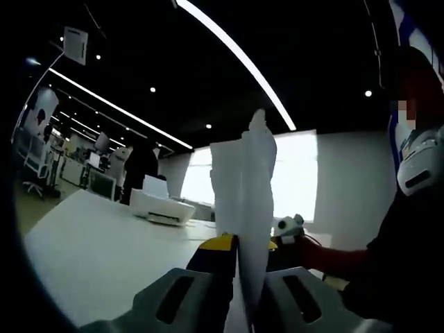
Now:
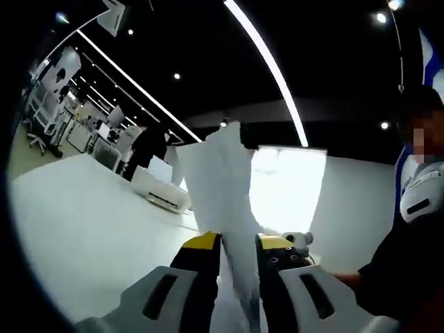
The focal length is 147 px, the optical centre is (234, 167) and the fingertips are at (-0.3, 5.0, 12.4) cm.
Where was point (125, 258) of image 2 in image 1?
[133, 283]
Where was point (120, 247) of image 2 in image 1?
[127, 273]
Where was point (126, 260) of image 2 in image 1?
[135, 284]
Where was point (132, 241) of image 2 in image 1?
[137, 265]
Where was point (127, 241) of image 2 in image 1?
[133, 266]
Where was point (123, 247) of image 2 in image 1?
[130, 273]
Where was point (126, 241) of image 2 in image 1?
[132, 266]
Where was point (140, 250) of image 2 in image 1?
[146, 272]
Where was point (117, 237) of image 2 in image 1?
[123, 265]
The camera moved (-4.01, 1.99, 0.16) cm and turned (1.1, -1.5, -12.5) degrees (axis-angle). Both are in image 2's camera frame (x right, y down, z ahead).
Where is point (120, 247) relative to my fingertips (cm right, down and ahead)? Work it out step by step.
Match in image 1: (127, 273)
Lens distortion: too large to triangulate
Estimated depth ~ 17.2 cm
Right of the camera ~ -20.5 cm
Down from the camera ~ 14.4 cm
From the fingertips = (right, down, depth) - fingertips = (-20.5, 14.4, 17.2) - (-0.3, 5.0, 12.4) = (-20.2, 9.4, 4.8) cm
Is that point where the fingertips would close? no
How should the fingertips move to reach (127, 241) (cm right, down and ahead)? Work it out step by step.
Match in image 1: (133, 266)
Lens distortion: too large to triangulate
Estimated depth ~ 21.0 cm
Right of the camera ~ -21.9 cm
Down from the camera ~ 15.0 cm
From the fingertips = (right, down, depth) - fingertips = (-21.9, 15.0, 21.0) - (-0.3, 5.0, 12.4) = (-21.6, 10.0, 8.6) cm
Is that point where the fingertips would close? no
